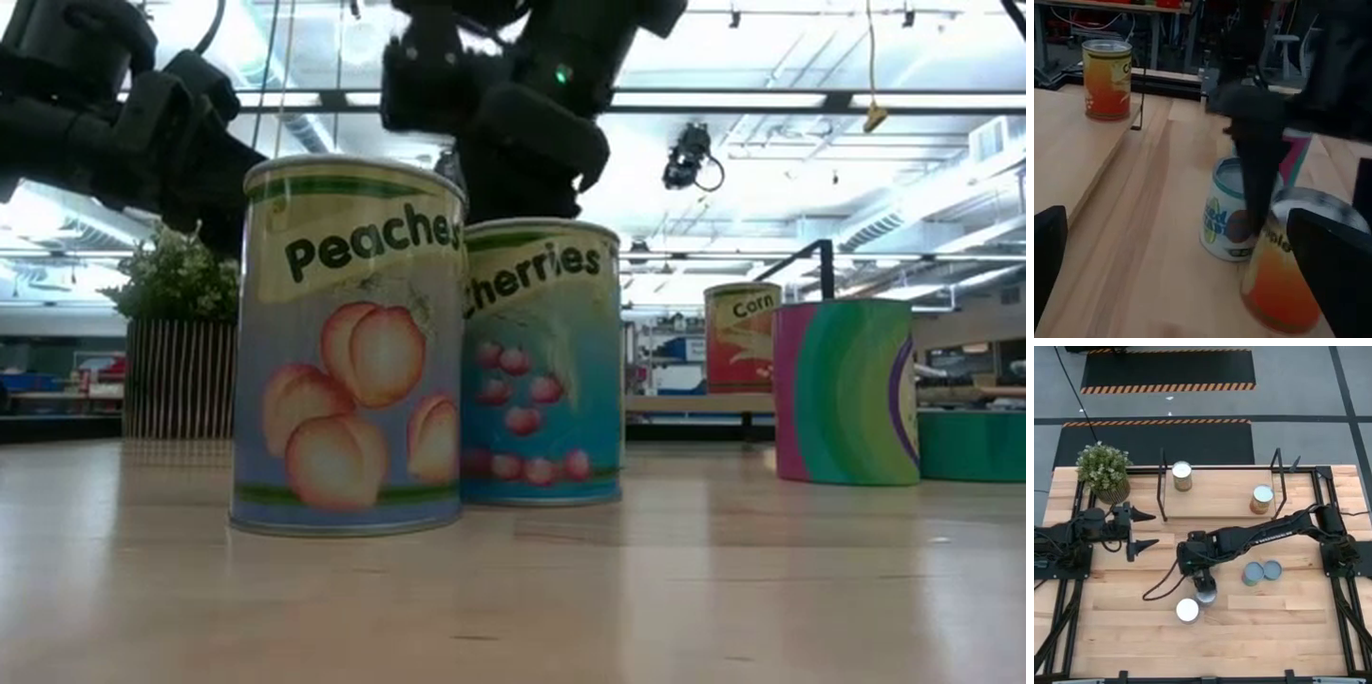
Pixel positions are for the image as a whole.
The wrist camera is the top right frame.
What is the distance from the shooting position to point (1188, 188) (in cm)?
40.9

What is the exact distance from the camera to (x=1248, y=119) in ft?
0.623

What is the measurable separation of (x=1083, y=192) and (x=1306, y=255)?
246 mm

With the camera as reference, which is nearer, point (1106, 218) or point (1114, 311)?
point (1114, 311)

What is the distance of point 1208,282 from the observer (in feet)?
0.955

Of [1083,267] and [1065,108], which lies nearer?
[1083,267]

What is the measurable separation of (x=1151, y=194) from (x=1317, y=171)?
0.840ft

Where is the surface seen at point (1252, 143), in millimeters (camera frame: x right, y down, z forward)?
(30, -16, 203)

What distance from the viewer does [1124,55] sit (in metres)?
0.399

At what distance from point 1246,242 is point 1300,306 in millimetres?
74

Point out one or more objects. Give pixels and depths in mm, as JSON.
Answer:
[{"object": "white-and-blue can", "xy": [1225, 214], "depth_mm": 288}, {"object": "orange-sided can", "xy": [1281, 269], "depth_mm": 229}]

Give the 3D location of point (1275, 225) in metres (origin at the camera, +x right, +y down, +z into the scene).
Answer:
(0.047, 0.038, 0.220)

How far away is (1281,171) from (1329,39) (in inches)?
8.77

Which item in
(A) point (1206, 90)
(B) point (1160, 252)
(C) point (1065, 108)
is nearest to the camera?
(B) point (1160, 252)

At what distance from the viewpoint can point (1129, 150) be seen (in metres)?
0.463

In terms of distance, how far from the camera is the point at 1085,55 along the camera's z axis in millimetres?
388

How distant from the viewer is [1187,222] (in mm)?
354

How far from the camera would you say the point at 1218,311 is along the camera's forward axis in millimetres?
268
